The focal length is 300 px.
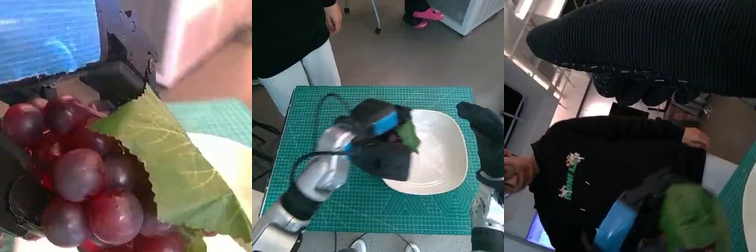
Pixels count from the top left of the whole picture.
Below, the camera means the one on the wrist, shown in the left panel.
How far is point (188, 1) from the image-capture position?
175.8 centimetres

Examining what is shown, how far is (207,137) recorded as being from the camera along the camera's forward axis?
311 mm

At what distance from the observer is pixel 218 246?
27.2 centimetres

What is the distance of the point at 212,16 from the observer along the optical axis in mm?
2243

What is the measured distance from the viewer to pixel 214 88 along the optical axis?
2087 mm

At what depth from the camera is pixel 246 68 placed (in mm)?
2402

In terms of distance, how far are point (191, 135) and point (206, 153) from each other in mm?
25

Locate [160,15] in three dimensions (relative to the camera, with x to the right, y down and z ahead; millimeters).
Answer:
(193, -637, 1735)

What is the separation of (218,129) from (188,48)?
174.8 cm

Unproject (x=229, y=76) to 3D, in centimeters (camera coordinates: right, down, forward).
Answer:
(75.2, -36.2, 225.6)

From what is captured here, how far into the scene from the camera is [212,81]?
85.82 inches

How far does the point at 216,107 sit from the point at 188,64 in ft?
5.88

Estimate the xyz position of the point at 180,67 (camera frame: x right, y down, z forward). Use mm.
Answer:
(360, -395, 2031)

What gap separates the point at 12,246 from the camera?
0.819 feet

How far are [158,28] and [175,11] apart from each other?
0.14m

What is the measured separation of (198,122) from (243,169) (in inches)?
5.13

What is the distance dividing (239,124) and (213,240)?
0.659ft

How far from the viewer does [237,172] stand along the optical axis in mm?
306
